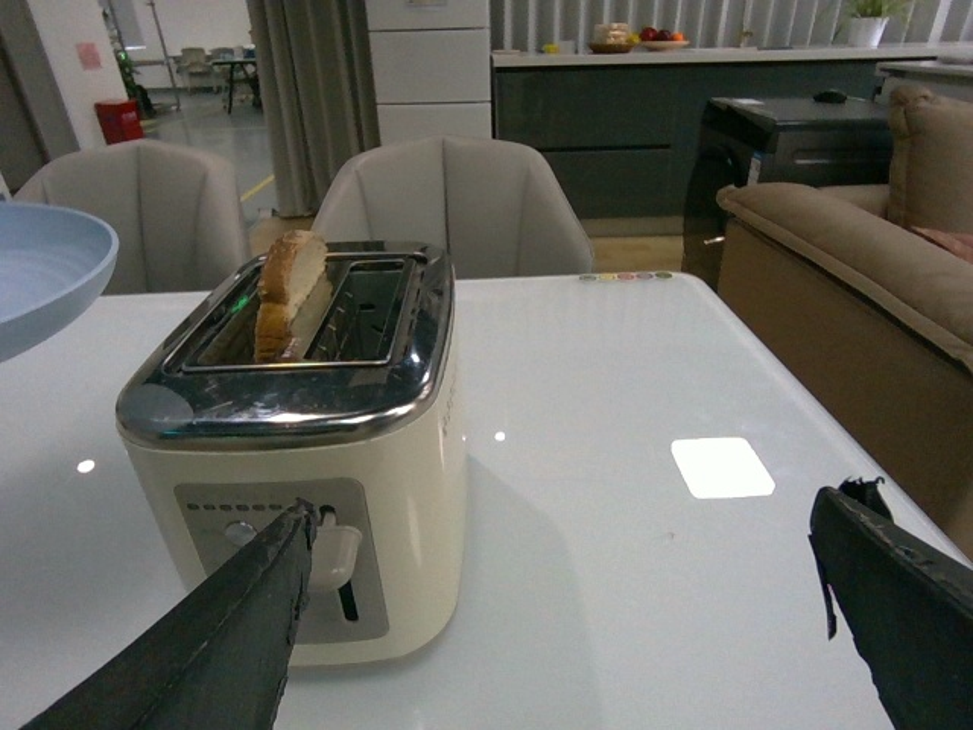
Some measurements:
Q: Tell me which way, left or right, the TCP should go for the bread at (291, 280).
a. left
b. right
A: a. left
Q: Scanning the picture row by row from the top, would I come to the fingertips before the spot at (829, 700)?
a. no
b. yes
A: b. yes
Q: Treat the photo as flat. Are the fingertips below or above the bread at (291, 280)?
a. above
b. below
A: b. below
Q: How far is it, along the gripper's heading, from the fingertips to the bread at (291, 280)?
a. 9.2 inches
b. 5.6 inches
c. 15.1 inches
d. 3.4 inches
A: a. 9.2 inches
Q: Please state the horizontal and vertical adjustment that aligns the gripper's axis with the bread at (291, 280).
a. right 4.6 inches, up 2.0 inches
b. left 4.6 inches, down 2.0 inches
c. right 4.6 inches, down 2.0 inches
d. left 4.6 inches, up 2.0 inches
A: b. left 4.6 inches, down 2.0 inches
